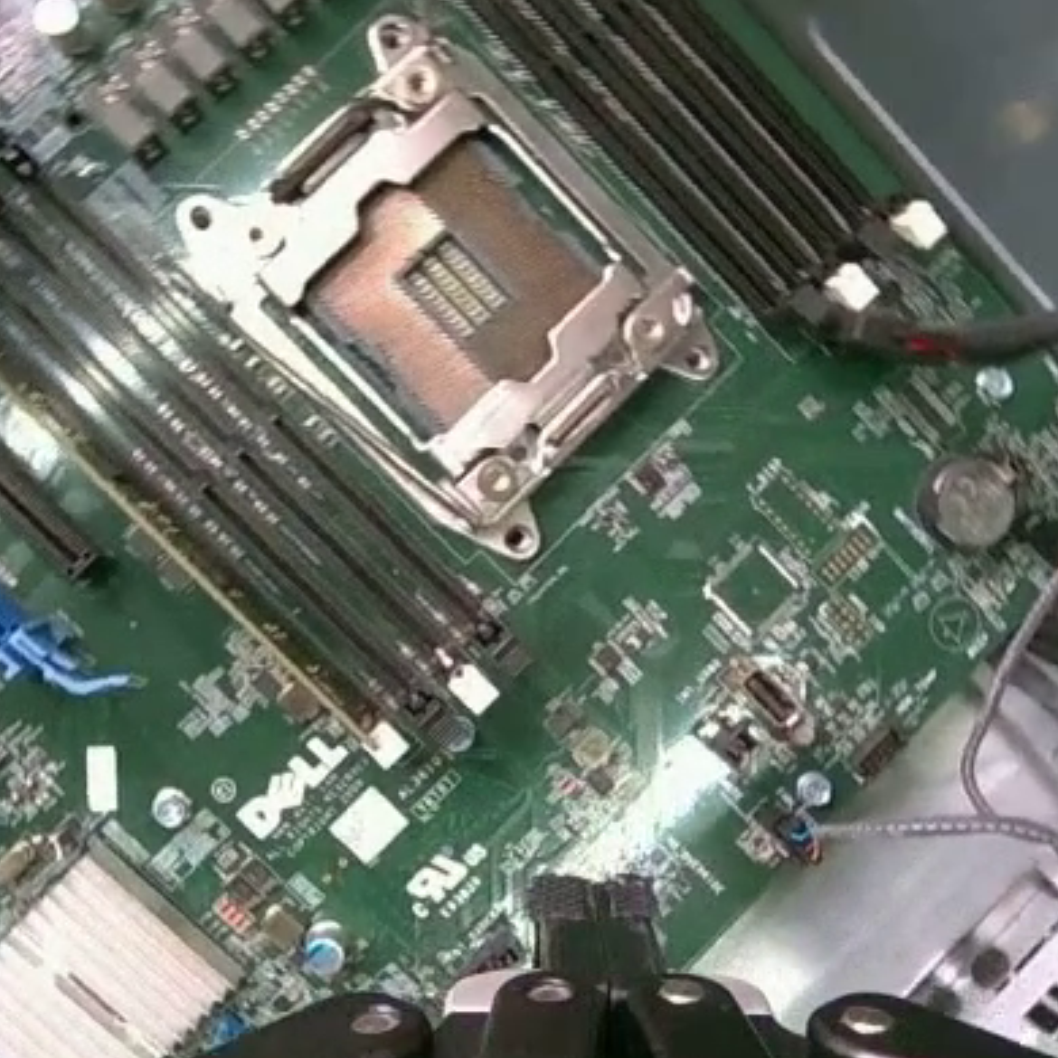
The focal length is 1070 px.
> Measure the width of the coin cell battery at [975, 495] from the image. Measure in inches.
0.9 in
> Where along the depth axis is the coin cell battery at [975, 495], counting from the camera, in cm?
24.0 cm
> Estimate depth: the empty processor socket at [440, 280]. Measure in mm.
227 mm
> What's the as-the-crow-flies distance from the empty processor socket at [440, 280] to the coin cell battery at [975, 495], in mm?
128 mm
